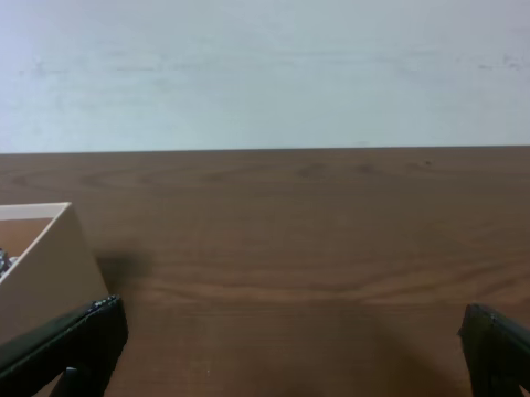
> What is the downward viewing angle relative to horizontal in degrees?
About 31°
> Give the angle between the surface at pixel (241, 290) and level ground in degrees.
About 0°
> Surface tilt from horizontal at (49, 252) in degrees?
About 90°
